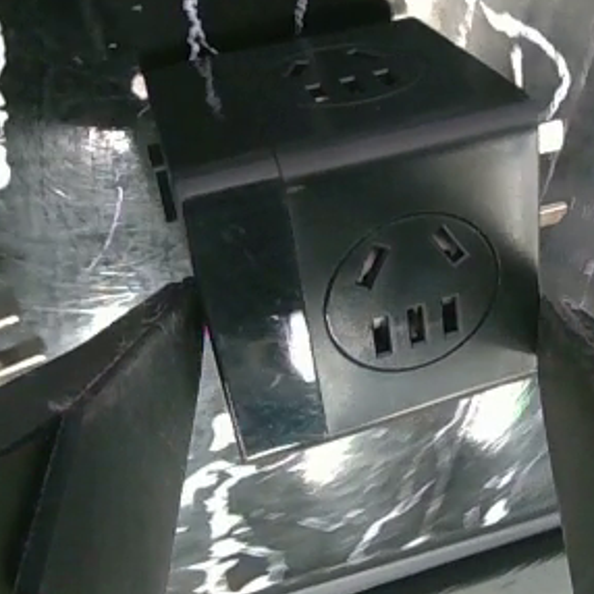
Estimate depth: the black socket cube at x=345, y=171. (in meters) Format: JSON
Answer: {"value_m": 0.121}
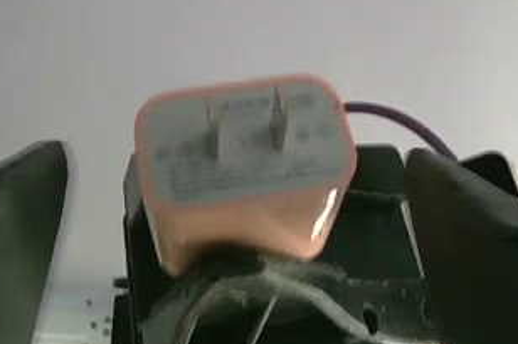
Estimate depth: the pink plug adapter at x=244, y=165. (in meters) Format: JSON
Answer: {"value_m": 0.123}
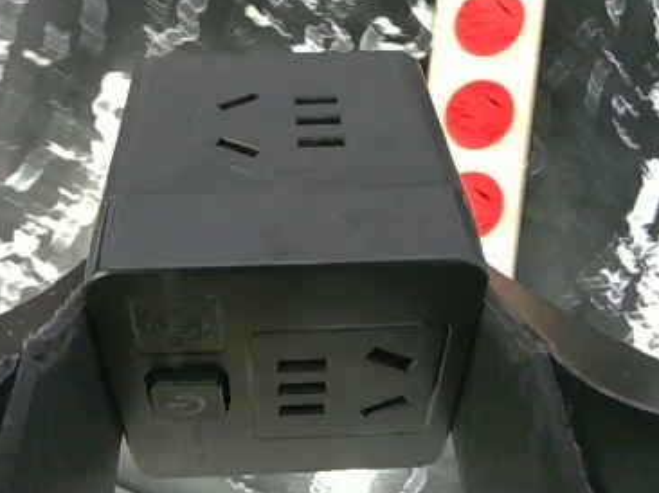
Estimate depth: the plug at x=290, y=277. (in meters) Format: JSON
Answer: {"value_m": 0.099}
